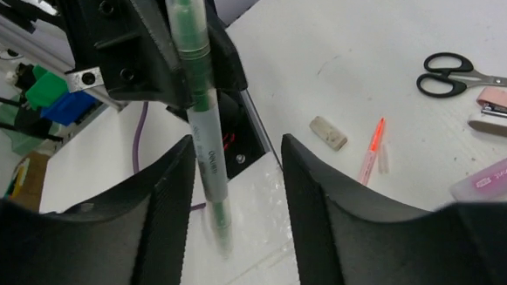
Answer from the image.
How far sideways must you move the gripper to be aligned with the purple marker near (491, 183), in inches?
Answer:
For the purple marker near (491, 183): 8.9 inches to the right.
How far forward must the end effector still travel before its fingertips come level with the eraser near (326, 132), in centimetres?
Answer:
About 16.3 centimetres.
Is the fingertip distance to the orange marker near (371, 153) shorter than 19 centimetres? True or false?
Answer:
false
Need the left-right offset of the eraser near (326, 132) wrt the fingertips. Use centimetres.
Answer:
Probably 11.1 centimetres to the right.
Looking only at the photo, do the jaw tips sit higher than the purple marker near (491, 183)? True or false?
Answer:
True.
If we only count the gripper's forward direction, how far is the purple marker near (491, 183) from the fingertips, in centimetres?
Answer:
Looks like 5.2 centimetres.
